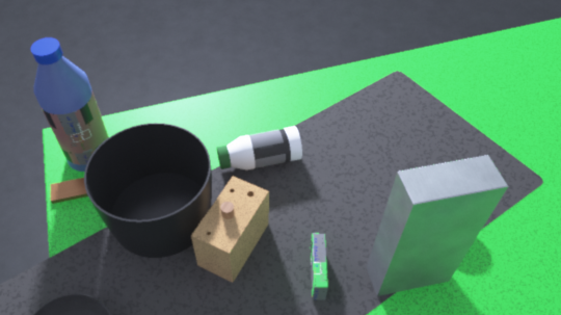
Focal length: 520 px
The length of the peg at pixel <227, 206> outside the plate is 13 millimeters.
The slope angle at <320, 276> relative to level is 0°.
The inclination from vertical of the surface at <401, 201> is 0°.
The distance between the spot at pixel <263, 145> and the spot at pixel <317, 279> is 189 millimeters.
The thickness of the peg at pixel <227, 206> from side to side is 14 millimeters.
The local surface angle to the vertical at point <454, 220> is 0°.
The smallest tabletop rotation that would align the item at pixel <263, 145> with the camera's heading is 73°.
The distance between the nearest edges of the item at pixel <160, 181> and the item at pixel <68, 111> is 47 millimeters.
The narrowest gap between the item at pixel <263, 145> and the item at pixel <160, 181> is 28 millimeters.
